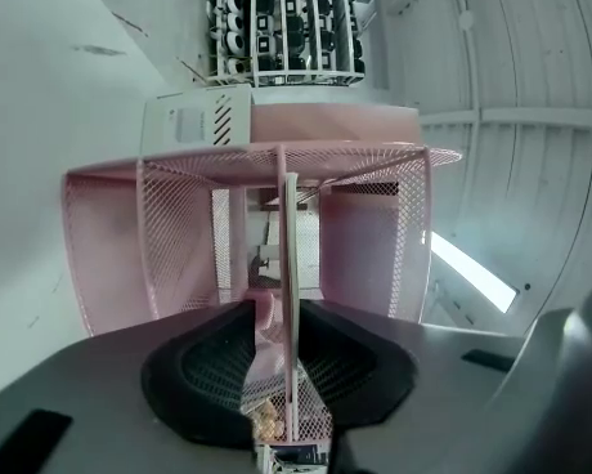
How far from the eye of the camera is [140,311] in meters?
0.171

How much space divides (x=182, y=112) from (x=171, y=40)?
1.926 m

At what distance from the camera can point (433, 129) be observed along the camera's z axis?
202.0 cm

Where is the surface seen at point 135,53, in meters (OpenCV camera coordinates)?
(-0.168, -0.189, 0.108)

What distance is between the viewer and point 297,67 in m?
1.903

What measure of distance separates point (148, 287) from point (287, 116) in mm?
191

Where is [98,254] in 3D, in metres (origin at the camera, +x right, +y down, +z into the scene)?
(-0.162, 0.021, 0.117)

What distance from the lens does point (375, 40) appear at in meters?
2.056

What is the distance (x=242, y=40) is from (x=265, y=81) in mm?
652

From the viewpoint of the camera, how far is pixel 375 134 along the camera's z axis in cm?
18.8

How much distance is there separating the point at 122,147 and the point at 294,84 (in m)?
2.973

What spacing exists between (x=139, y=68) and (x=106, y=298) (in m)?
0.237

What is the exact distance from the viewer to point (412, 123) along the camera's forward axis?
0.188 m

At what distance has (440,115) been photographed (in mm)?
1666

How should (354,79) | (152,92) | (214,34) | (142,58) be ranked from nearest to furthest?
(142,58)
(152,92)
(214,34)
(354,79)

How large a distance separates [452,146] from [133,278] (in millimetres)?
2778

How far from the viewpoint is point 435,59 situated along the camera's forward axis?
154.8 cm

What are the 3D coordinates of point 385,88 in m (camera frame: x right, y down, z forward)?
(1.458, -2.237, 2.369)

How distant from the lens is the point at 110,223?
0.418ft

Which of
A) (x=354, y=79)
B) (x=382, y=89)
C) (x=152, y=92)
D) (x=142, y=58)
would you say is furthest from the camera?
(x=382, y=89)

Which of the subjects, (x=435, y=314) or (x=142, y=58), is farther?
(x=435, y=314)

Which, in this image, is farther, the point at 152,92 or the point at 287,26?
the point at 287,26

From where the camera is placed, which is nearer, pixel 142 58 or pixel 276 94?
pixel 142 58
